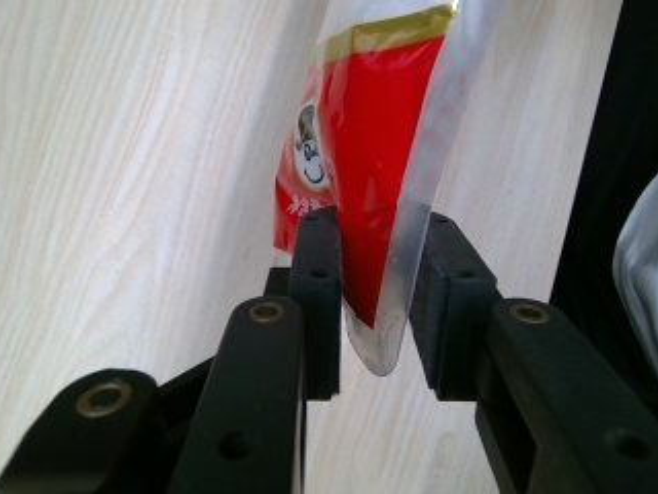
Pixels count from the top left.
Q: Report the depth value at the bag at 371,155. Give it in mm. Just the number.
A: 88
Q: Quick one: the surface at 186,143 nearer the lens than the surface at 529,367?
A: No.
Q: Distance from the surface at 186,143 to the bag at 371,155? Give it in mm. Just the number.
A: 217
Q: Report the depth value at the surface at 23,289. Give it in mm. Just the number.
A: 268
